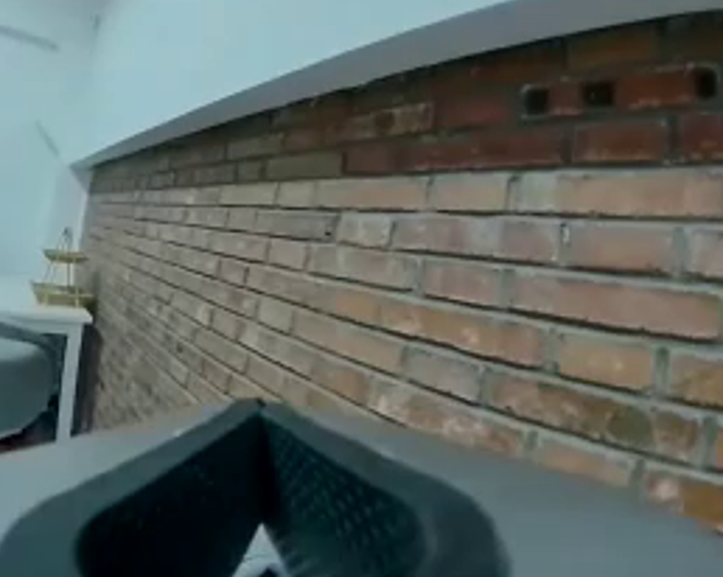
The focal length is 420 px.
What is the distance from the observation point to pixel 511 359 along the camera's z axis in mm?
503

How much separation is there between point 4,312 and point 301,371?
124.2cm

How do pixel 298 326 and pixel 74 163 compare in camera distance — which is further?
pixel 74 163

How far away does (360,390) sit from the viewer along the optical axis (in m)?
0.647

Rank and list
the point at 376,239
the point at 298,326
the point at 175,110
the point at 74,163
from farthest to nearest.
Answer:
the point at 74,163 → the point at 175,110 → the point at 298,326 → the point at 376,239

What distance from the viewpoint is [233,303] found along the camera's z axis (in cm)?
88.8

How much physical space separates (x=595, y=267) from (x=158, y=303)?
3.633 ft

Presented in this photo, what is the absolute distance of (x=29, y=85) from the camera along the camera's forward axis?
65.25 inches

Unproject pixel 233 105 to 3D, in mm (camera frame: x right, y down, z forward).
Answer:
(-251, -367, 766)

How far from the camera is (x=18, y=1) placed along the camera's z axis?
4.866ft

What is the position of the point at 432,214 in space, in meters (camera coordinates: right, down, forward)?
(0.100, -0.100, 0.582)

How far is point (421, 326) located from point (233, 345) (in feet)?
1.510

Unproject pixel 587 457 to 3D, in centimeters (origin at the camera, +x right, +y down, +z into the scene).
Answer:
(24.0, 18.3, 43.7)

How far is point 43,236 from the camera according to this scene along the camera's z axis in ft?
6.153

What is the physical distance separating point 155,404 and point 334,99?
955 mm

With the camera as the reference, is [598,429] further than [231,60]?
No

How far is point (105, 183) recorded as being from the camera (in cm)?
176.1

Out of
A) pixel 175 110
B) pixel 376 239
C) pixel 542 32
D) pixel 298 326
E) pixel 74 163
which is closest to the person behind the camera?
pixel 542 32

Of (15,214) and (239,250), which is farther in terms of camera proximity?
(15,214)

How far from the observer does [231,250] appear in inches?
36.18

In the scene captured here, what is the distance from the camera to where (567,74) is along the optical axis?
1.500ft

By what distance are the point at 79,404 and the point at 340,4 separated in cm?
183.6

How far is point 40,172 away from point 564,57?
7.937ft
